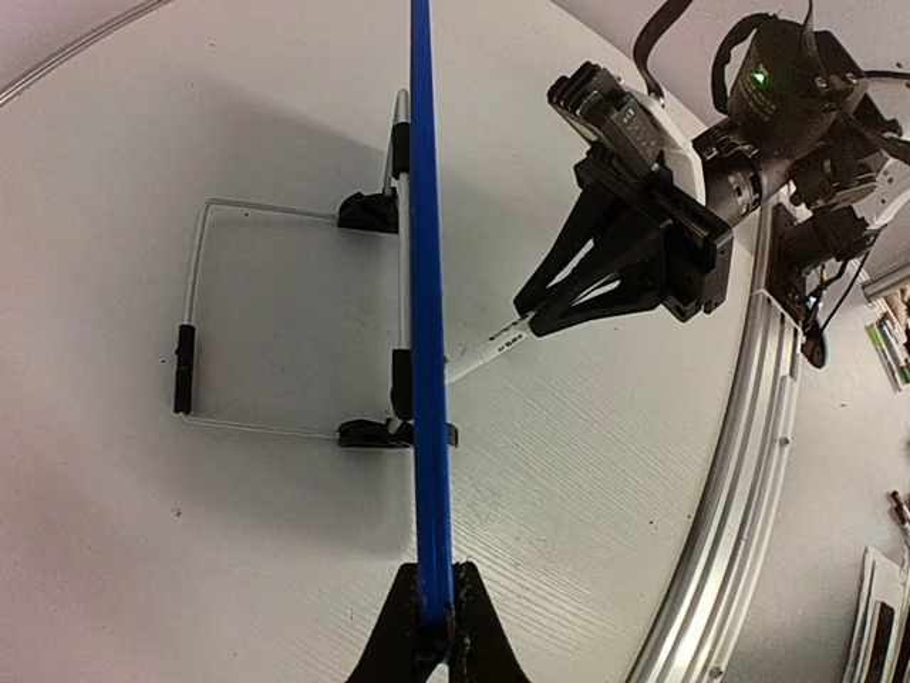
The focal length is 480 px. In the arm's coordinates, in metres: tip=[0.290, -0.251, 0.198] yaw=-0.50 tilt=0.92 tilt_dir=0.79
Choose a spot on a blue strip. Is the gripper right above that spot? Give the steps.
Blue strip: at (431, 440)
Going straight down, the gripper lands at: (332, 549)
Offset right in the image ≈ -0.010 m (as if seen from straight overhead; perspective puts the point's pixel right of the landing spot)
Offset up in the image ≈ 0.025 m
Image right, in the arm's axes = (cos(yaw), sin(yaw)) = (cos(-0.50), sin(-0.50)) = (0.878, -0.479)
Image up, in the arm's axes = (-sin(yaw), cos(yaw)) = (0.479, 0.878)
Move = offset right · image right + offset up · image up = -0.010 · (0.878, -0.479) + 0.025 · (0.479, 0.878) = (0.003, 0.027) m
Target = tip + move = (0.290, -0.251) + (0.003, 0.027) = (0.293, -0.224) m
Distance to move = √(0.003² + 0.027²) = 0.027 m
Lined up (within 0.02 m)? 0.027 ≥ 0.02, so no
